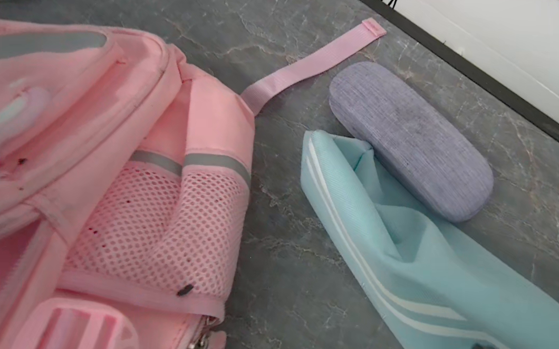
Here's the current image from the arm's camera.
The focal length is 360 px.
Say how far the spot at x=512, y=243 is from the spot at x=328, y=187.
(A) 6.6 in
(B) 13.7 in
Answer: (A) 6.6 in
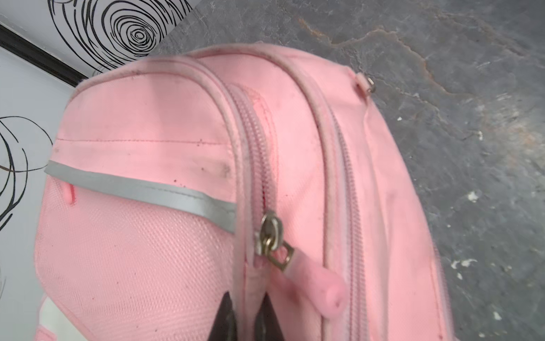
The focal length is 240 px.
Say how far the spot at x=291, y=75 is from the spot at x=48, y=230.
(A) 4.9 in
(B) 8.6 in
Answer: (B) 8.6 in
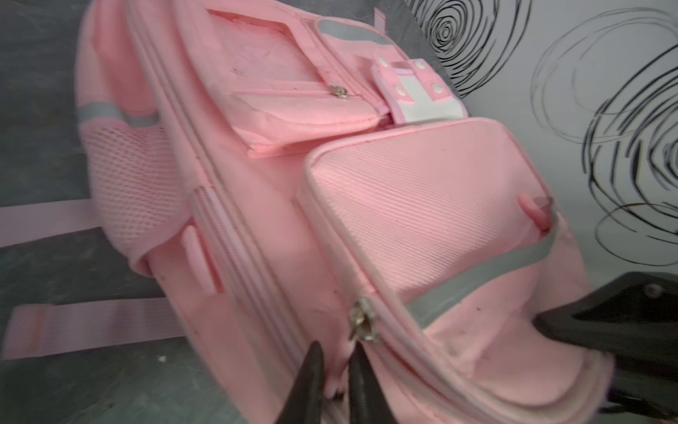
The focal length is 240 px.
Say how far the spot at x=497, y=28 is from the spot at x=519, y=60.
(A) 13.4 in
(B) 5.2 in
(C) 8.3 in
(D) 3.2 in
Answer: (D) 3.2 in
